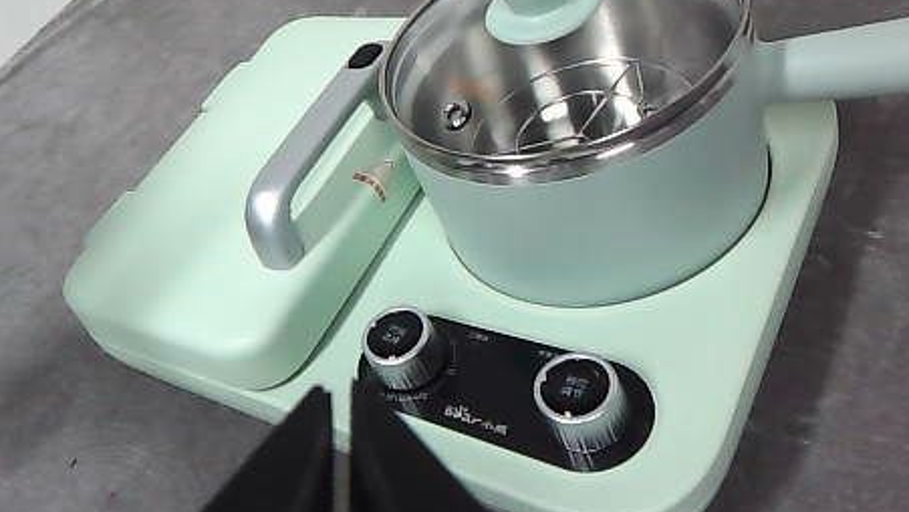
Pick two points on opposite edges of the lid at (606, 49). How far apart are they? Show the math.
Physical size ≈ 15.3 cm
Opposite edges: (381, 79), (751, 30)
Apparent size = sqrt((751 - 381)^2 + (79 - 30)^2) = 373 px
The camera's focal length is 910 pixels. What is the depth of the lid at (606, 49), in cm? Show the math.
Depth = focal length * physical size / apparent size = 910 * 15.3 / 373 = 37.3 cm
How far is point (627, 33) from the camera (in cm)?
38.4
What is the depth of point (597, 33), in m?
0.384
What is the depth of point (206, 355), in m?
0.436
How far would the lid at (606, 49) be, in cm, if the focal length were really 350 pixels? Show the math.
Depth = focal length * physical size / apparent size = 350 * 15.3 / 373 = 14.4 cm
